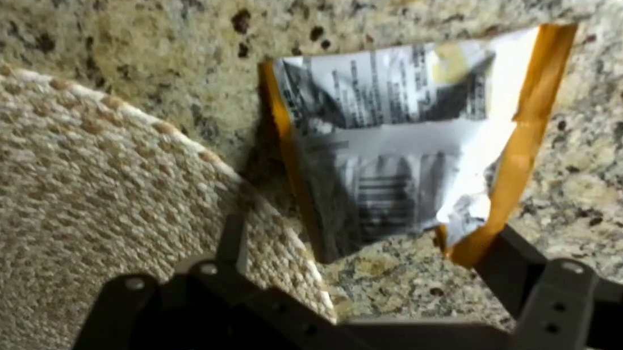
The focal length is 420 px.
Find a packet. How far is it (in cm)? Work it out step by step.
Pixel: (394, 148)
Opposite edges: (287, 173), (542, 140)
Apparent span = √((542 - 287)² + (173 - 140)²) = 257 px
Actual span ≈ 9.9 cm
Distance from the camera = focal length · actual span / apparent span = 420 · 9.9 / 257 = 16.2 cm
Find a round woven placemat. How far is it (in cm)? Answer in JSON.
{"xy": [59, 211], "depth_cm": 24.3}
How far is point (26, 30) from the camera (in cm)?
18.4
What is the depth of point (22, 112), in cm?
20.6
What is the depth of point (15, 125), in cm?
21.1
